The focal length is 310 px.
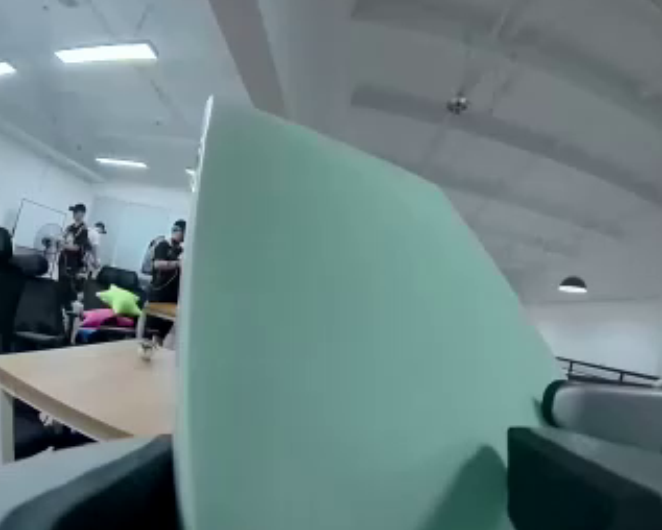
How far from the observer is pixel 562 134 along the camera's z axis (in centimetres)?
311.7

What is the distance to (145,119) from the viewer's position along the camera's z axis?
4786 mm

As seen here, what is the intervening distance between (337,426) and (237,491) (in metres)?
0.039

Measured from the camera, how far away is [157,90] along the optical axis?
12.960 ft

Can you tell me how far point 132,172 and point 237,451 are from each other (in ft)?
25.000

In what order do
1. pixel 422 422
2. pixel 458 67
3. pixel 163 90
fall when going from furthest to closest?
pixel 163 90
pixel 458 67
pixel 422 422

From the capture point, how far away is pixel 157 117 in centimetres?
471.9

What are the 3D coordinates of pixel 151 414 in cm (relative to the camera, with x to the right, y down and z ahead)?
(-46.4, 37.6, 70.0)

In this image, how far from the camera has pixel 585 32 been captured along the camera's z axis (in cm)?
178.1

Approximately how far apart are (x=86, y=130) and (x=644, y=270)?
10956 millimetres

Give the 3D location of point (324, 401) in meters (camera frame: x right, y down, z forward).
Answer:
(-0.003, 0.047, 0.103)

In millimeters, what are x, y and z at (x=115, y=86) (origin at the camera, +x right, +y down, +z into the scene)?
(-3210, -2671, 3882)

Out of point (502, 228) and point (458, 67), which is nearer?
point (458, 67)

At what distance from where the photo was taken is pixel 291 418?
0.096 m

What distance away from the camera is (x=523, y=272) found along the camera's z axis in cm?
688.1

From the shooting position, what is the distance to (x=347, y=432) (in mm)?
100

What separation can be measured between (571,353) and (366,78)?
21.933 ft

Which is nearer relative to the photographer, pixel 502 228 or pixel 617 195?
pixel 617 195

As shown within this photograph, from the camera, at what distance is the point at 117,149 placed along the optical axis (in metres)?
5.884

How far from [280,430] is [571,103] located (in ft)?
13.137

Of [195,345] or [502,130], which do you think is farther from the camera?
[502,130]

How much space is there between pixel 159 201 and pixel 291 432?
23.204ft

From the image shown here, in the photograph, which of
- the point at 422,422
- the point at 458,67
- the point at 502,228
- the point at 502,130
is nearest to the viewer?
the point at 422,422
